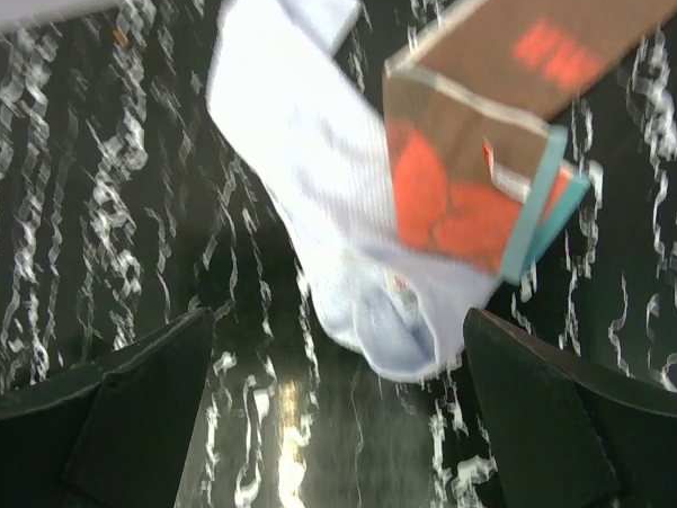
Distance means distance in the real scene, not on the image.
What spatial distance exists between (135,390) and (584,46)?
0.40 meters

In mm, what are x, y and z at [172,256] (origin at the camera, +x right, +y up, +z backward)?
(-158, -2, -422)

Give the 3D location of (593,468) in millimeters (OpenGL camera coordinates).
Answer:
(43, -36, -73)

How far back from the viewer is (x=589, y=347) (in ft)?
1.02

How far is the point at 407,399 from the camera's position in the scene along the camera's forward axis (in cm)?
33.7

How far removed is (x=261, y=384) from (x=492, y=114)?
0.29 meters

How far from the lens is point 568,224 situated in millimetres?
330

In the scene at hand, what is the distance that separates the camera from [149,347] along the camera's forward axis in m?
0.10

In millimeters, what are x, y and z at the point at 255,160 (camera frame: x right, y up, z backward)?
(-75, 84, -398)

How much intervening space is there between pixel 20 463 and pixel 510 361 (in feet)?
0.32

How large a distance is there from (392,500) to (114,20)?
57.7cm

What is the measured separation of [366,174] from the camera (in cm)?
37.4

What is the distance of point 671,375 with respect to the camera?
29.2 cm

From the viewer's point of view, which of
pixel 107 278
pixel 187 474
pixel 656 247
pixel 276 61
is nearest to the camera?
pixel 656 247

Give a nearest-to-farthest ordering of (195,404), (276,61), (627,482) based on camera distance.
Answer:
(627,482), (195,404), (276,61)

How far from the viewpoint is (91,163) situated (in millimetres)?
475

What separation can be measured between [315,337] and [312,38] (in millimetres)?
276

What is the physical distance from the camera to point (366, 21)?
418 millimetres

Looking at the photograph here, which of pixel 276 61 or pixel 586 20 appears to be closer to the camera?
pixel 586 20

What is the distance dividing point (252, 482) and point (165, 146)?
330 millimetres

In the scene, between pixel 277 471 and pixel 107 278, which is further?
pixel 107 278

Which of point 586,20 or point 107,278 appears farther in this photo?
point 107,278

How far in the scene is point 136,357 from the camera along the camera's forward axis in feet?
0.32
